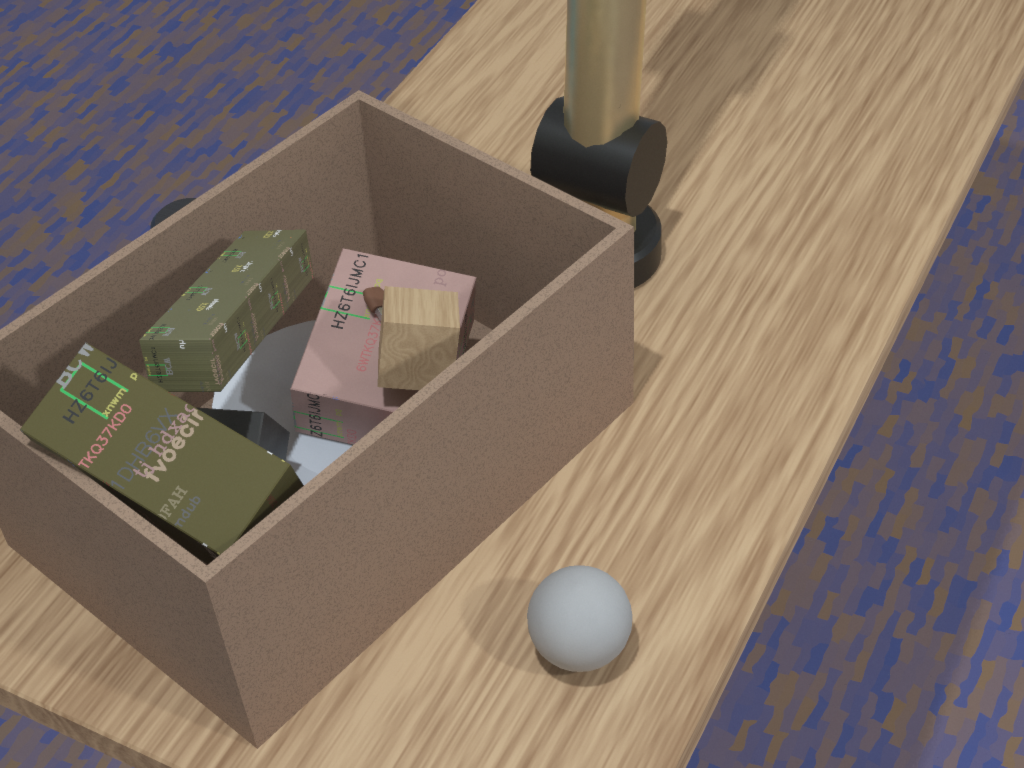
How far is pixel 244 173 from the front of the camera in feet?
3.712

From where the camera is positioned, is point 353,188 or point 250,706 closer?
point 250,706

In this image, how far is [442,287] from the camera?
114.8cm

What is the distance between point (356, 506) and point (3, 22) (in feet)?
8.949

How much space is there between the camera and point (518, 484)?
1107mm

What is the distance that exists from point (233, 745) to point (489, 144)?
24.64 inches

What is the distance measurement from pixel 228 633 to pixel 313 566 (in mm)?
67

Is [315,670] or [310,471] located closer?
[315,670]

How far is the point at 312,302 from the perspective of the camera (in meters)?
1.254

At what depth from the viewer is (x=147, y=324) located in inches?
44.15

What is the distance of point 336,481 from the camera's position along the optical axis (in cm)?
93.1

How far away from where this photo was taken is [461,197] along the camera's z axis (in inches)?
46.09

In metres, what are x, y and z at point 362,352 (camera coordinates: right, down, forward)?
(-0.104, -0.022, 1.113)

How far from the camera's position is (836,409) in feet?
3.849

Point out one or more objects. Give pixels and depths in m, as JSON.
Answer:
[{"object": "block", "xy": [416, 336], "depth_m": 1.049}]

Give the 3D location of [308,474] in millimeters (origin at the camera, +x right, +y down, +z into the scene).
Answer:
(-141, 63, 1108)

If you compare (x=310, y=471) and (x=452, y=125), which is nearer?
(x=310, y=471)

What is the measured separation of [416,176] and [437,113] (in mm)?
277
